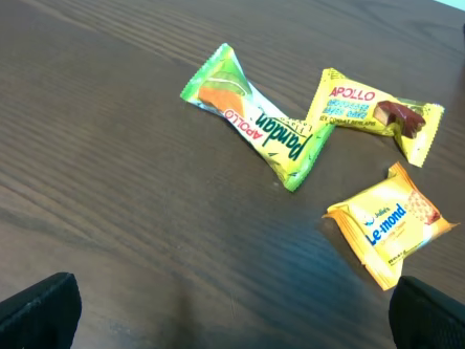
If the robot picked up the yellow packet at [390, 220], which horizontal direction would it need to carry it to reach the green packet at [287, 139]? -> Left
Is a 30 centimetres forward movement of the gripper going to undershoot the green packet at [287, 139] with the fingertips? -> No
